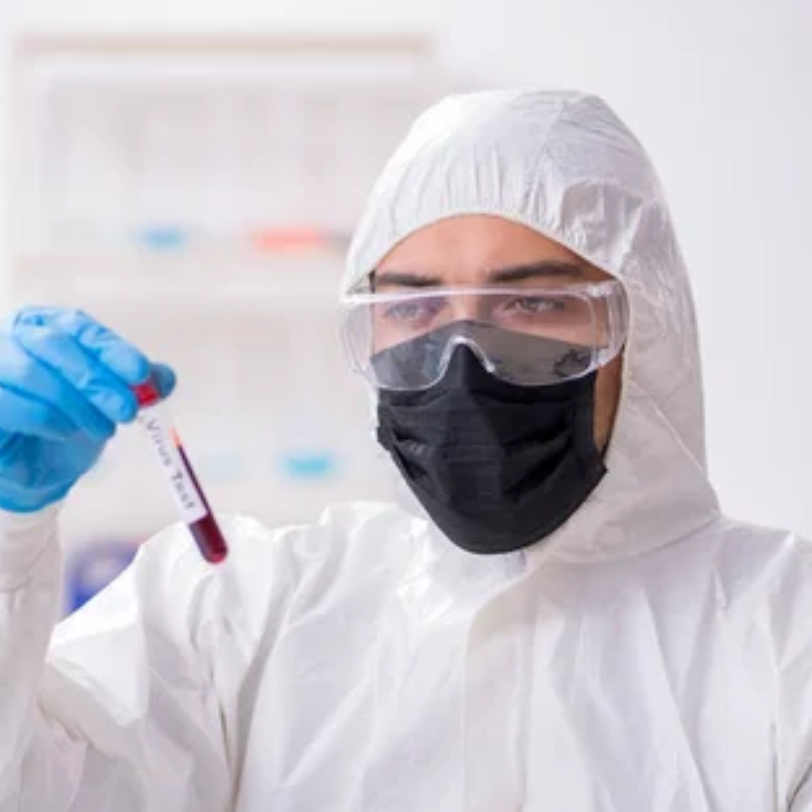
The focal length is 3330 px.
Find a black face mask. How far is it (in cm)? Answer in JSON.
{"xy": [493, 451], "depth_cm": 193.9}
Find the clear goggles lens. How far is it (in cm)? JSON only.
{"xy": [485, 331], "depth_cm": 193.7}
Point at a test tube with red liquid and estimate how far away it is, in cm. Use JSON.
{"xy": [180, 477], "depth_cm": 163.9}
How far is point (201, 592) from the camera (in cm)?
202.5
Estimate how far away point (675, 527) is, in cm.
205.8
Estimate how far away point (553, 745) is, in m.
1.964
